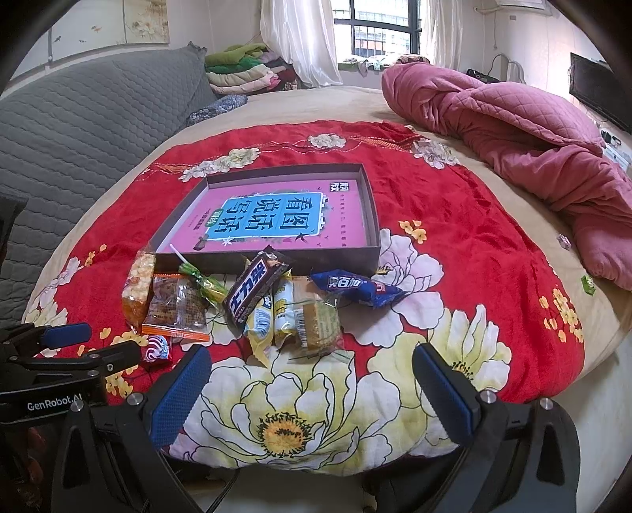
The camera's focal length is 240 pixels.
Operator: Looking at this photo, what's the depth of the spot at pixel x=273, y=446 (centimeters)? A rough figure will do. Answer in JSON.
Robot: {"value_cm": 15}
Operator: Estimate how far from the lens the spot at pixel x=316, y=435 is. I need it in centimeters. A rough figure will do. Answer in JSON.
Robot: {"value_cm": 15}
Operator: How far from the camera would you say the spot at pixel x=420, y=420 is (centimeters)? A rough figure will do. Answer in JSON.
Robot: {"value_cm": 15}
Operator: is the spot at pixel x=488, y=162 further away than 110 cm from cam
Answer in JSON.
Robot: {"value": false}
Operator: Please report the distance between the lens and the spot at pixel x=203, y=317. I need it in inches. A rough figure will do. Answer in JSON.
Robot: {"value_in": 9}
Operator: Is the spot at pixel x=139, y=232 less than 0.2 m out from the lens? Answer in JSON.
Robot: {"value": false}
